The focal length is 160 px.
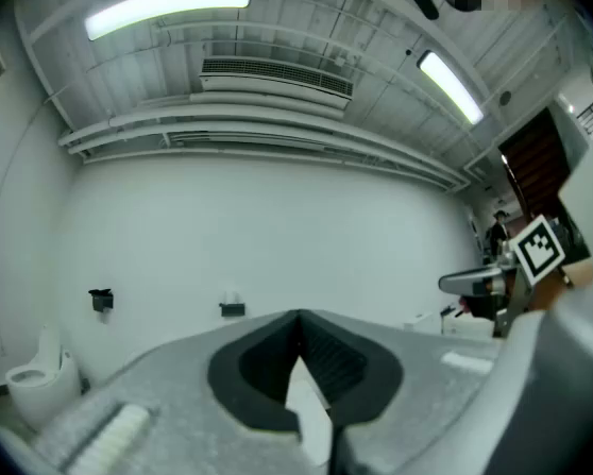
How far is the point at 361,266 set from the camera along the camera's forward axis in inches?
63.39

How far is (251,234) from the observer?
1.43m

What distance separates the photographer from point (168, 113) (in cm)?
99.8

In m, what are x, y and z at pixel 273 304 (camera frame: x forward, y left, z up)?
(1.288, 0.189, -0.566)

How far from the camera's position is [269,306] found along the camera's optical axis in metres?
1.27

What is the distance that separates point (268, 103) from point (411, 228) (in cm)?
234.5

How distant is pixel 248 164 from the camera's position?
166.7 centimetres

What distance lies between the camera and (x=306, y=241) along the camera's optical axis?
1540 mm

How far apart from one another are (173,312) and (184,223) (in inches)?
31.23

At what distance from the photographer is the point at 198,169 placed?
1.49 metres

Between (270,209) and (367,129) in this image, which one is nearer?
(270,209)

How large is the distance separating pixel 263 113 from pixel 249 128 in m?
0.22

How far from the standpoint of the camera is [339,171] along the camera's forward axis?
77.70 inches

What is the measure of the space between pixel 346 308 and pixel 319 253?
594mm

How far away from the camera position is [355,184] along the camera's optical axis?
6.460 ft

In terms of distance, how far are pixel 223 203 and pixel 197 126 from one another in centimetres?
84.0

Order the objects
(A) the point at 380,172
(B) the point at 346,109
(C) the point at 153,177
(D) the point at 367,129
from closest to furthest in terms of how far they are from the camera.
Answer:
1. (C) the point at 153,177
2. (B) the point at 346,109
3. (D) the point at 367,129
4. (A) the point at 380,172

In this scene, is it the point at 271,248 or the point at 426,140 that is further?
the point at 426,140

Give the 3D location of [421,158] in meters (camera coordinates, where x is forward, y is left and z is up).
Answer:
(1.809, -1.781, 1.097)

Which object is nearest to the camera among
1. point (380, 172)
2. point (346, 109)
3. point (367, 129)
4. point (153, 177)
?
point (153, 177)

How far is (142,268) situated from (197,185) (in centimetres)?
95.9

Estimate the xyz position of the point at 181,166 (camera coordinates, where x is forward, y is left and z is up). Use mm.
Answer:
(1452, 1286, 793)

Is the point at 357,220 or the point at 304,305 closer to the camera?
the point at 304,305
